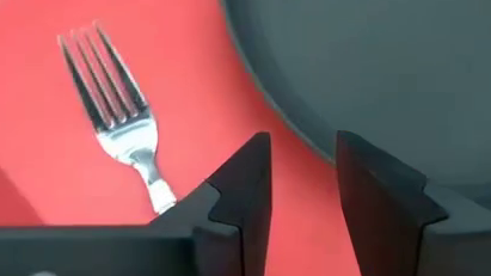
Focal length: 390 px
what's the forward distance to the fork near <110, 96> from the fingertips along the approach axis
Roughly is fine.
8 cm
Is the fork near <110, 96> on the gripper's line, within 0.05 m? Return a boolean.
false
